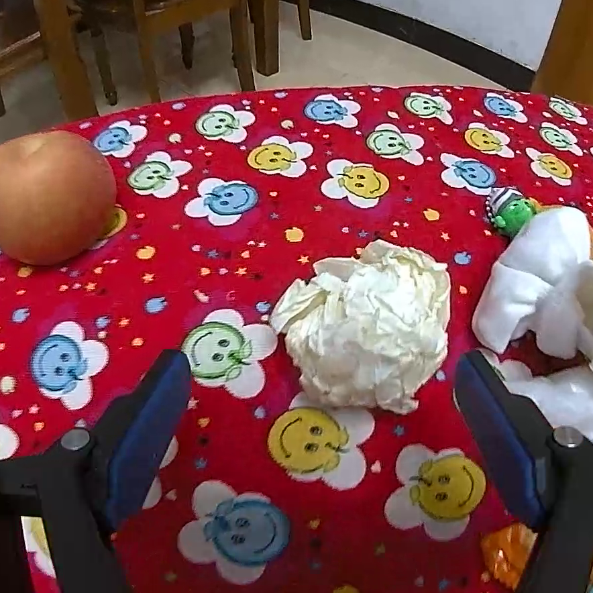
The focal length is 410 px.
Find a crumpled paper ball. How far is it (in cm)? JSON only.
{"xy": [372, 325], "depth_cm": 11.7}
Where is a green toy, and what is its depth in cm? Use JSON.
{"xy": [513, 210], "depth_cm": 20.4}
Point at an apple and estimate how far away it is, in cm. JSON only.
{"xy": [47, 196], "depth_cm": 15.5}
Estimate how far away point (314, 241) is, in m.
0.199
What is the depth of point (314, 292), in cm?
14.2
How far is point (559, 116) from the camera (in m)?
0.306
